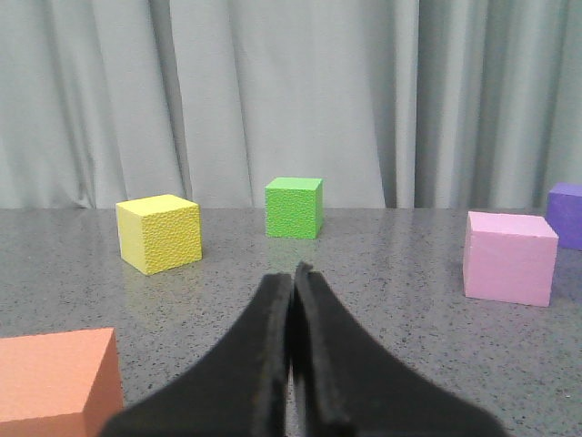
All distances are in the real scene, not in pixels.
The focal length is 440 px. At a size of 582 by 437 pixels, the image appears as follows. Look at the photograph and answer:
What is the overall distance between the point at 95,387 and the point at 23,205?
599 millimetres

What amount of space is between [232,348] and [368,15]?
1.969ft

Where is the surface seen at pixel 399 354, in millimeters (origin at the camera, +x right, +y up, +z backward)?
(72, -104, -300)

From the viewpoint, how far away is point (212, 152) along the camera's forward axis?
63.6 centimetres

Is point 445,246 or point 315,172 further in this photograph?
point 315,172

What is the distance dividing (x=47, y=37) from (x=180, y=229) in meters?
0.384

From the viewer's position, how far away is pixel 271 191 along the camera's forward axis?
518 mm

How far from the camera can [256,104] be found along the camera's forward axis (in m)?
0.640

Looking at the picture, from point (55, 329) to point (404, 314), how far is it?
0.265m

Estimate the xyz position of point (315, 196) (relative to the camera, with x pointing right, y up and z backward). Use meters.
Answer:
(0.027, 0.002, -0.510)

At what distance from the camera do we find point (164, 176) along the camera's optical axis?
0.648 metres

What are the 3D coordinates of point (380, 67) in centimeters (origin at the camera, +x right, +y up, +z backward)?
(12.4, 18.2, -62.6)

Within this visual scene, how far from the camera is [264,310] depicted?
0.098 m

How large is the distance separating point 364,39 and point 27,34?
45.8 centimetres

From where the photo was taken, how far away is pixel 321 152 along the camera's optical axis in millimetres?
647

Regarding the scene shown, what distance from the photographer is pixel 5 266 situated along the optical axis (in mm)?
456

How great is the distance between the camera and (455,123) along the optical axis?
63.4 centimetres

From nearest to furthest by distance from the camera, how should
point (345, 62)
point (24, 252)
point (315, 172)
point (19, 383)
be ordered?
point (19, 383), point (24, 252), point (345, 62), point (315, 172)

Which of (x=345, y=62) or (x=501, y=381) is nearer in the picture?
(x=501, y=381)

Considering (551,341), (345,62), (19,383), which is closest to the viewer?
(19,383)

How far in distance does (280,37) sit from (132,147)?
25.8cm

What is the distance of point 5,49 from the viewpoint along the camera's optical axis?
2.025ft

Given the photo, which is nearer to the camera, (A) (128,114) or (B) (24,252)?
(B) (24,252)
